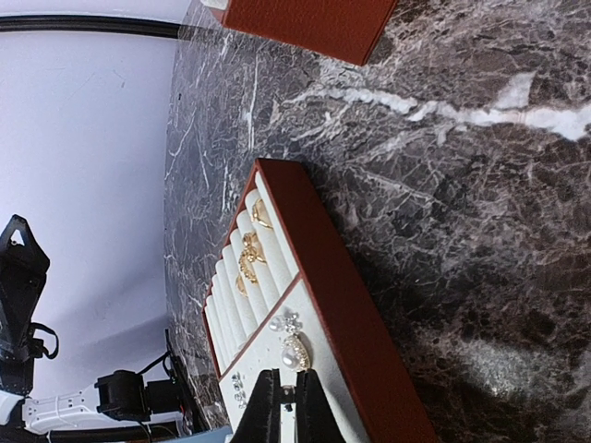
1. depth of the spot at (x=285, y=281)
12.4 cm
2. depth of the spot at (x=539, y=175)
5.8 cm
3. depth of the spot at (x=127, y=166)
62.5 cm
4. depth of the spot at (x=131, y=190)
63.1 cm
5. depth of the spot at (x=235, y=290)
17.2 cm
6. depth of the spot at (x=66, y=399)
40.3 cm
